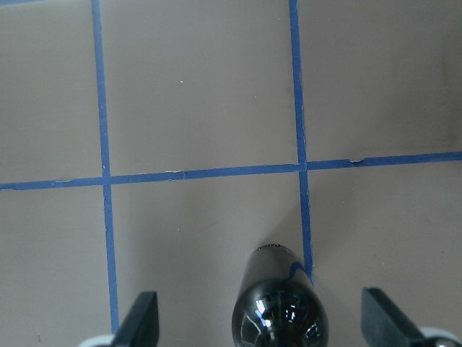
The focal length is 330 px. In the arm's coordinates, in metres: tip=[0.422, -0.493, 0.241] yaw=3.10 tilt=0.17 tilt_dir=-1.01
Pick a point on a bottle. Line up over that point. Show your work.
Bottle: at (278, 312)
Going straight down, the gripper lands at: (263, 232)
Error right in the image ≈ 0.010 m
Error up in the image ≈ -0.035 m
Image right, in the arm's axes = (cos(yaw), sin(yaw)) = (cos(3.10), sin(3.10)) = (-0.999, 0.042)
Image up, in the arm's axes = (-sin(yaw), cos(yaw)) = (-0.042, -0.999)
Move = error right × image right + error up × image up = 0.010 × (-0.999, 0.042) + (-0.035) × (-0.042, -0.999) = (-0.009, 0.035) m
New position = tip + move = (0.422, -0.493) + (-0.009, 0.035) = (0.413, -0.458) m
Distance to move = √((-0.009)² + 0.035²) = 0.036 m
Lined up to begin with (within 0.02 m)? 0.036 ≥ 0.02, so no
